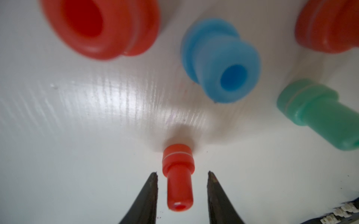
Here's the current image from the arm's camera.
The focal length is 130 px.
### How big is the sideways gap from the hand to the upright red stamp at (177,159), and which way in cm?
0.4 cm left.

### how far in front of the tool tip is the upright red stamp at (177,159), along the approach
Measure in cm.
Around 0.7 cm.

